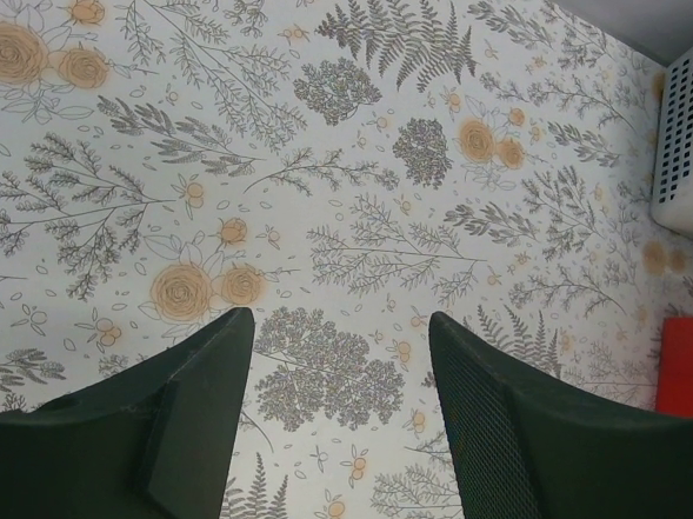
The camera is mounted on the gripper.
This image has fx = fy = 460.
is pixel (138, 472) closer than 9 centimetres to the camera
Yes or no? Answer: Yes.
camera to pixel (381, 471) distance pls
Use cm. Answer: Pixel (381, 471) appears at a camera distance of 36.0 centimetres.
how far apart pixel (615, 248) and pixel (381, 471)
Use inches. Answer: The 3D distance between pixel (615, 248) and pixel (381, 471) comes to 13.3 inches.
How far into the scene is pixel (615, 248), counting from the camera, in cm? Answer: The distance from the camera to pixel (615, 248) is 48.8 centimetres.
